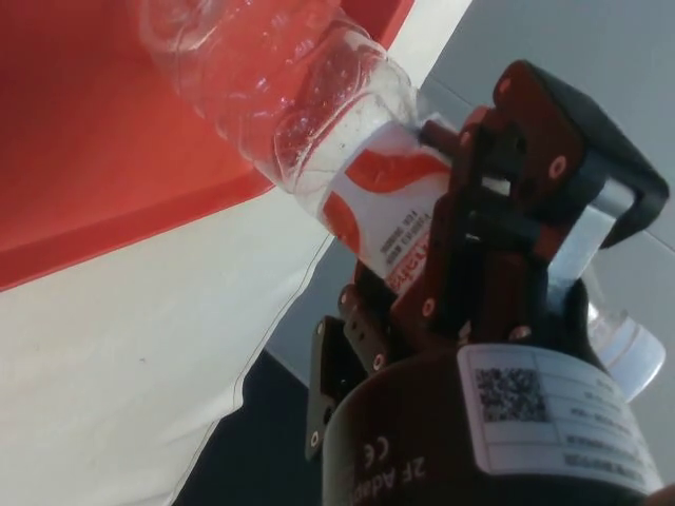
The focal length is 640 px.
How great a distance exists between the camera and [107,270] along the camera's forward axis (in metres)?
0.373

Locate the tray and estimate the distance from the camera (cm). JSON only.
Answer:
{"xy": [83, 127], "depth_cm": 26.7}

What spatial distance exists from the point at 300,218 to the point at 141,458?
0.343 m

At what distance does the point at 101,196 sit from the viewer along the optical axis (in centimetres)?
31.0

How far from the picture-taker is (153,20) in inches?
9.59

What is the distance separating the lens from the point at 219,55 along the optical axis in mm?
236

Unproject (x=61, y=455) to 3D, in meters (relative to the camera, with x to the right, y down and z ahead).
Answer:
(-0.223, 0.154, 0.521)

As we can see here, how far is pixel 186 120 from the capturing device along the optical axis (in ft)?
1.060

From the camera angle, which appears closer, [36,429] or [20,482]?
[36,429]

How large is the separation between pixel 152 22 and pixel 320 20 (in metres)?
0.067

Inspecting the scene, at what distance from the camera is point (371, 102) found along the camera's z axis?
0.219 meters

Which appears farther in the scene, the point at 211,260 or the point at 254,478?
the point at 254,478

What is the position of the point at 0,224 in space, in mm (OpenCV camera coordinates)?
(-140, -17, 268)

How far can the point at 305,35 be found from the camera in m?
0.225

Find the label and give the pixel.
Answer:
[373, 206]

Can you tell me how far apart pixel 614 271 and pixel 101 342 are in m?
0.791

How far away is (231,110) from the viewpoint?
9.44 inches

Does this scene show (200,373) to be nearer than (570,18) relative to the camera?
Yes

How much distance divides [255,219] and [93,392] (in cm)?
17.7
